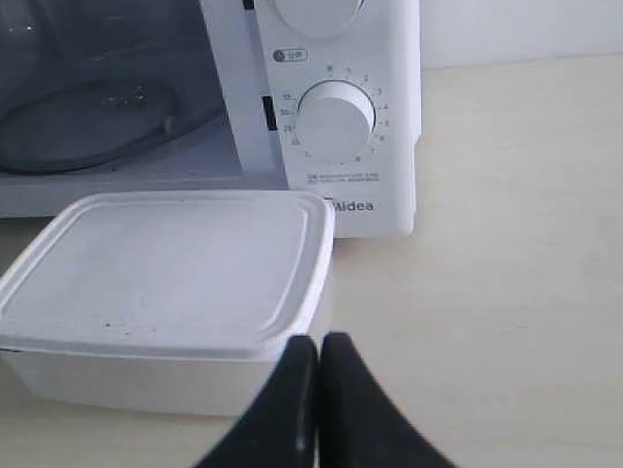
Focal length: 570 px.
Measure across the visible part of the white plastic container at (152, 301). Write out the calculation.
Actual size ≈ 14.0 cm
Edges: (147, 410), (156, 192)
Apparent size = √((156 - 147)² + (410 - 192)²) = 218 px
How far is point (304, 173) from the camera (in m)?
0.362
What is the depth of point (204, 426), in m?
0.309
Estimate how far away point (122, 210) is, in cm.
37.7
